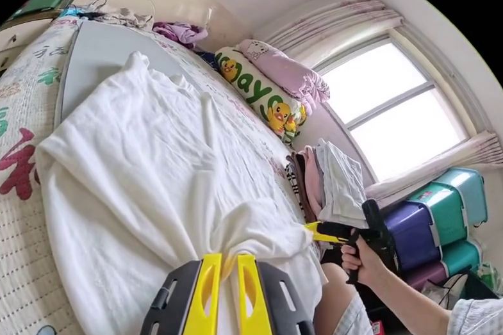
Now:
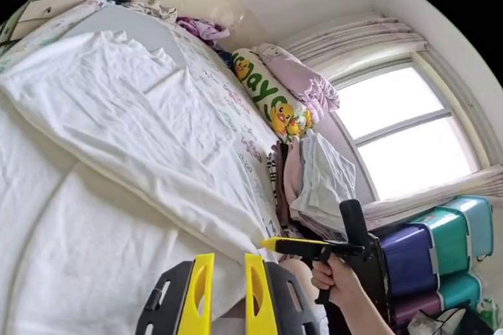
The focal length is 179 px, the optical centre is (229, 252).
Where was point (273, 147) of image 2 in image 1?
[289, 158]
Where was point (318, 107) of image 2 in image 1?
[311, 101]
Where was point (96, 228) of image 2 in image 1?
hidden
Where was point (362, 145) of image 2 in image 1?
[354, 128]
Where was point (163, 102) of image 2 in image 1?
[223, 153]
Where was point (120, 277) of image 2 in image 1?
out of view
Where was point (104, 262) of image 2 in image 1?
hidden
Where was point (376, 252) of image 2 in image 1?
[384, 234]
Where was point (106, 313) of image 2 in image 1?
out of view
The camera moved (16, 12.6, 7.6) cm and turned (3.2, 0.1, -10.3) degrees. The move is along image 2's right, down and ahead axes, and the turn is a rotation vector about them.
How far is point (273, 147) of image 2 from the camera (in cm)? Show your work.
Match in image 1: (289, 158)
Lens distortion: too large to triangulate
Depth ~ 71.8 cm
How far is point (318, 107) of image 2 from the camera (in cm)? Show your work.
Match in image 1: (311, 101)
Lens distortion: too large to triangulate
Depth ~ 106.8 cm
